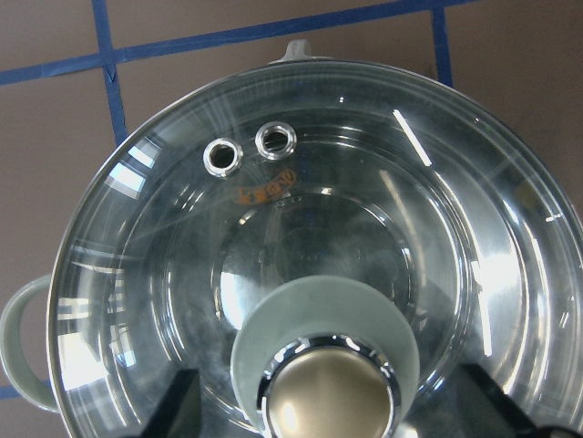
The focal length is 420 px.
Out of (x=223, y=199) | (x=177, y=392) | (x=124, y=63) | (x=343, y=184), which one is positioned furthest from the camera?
(x=124, y=63)

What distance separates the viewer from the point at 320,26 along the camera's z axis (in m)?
0.30

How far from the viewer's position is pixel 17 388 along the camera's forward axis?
202mm

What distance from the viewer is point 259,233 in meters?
0.28

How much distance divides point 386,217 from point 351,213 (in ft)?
0.08

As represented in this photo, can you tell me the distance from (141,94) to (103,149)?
0.05 m

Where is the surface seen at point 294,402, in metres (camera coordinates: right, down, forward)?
(-0.001, 0.056, 0.127)

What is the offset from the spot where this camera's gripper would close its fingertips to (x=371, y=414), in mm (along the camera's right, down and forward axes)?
(11, -1, -33)

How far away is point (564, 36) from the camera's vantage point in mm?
302

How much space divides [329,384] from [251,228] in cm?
15.8

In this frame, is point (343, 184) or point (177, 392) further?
point (343, 184)

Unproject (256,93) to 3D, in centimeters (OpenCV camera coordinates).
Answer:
(-1.8, -5.4, 18.5)

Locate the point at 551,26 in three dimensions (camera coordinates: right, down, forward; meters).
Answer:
(0.184, -0.137, 0.302)

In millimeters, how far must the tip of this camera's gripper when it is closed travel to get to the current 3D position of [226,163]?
110

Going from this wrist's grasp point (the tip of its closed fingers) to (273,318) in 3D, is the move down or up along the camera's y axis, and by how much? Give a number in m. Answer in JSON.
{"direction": "up", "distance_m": 0.025}

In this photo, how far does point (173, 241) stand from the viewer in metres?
0.24

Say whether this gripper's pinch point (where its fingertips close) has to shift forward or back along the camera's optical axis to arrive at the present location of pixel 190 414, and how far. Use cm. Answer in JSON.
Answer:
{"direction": "back", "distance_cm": 2.7}

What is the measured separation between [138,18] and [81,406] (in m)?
0.26

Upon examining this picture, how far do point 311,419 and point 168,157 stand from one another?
127 millimetres

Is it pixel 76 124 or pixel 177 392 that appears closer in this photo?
pixel 177 392

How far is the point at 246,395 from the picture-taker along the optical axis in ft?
0.48

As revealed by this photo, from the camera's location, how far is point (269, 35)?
1.001ft

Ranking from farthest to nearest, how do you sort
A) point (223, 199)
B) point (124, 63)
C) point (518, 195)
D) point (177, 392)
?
point (124, 63) → point (223, 199) → point (518, 195) → point (177, 392)

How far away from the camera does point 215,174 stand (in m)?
0.22

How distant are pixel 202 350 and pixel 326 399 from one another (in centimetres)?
15.8

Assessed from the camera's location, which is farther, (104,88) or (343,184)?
(104,88)

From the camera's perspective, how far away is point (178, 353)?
252 millimetres
